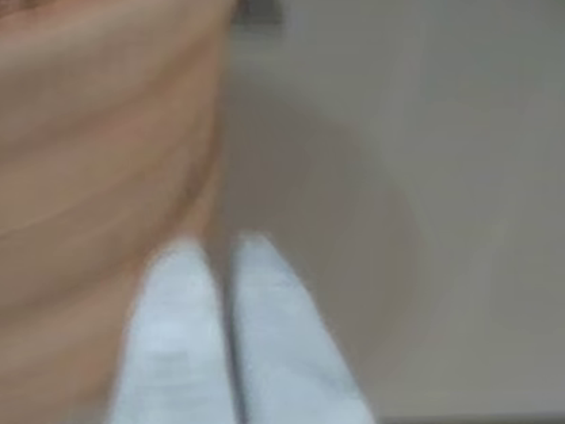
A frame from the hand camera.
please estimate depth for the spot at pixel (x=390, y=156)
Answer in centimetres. About 51.1 cm.
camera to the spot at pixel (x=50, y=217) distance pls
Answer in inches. About 11.1 in.
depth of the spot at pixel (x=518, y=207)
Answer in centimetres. About 49.1 cm.
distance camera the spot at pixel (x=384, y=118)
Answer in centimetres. About 53.4 cm.
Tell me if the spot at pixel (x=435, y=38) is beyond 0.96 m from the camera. Nope.
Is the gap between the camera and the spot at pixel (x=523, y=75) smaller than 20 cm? Nope.
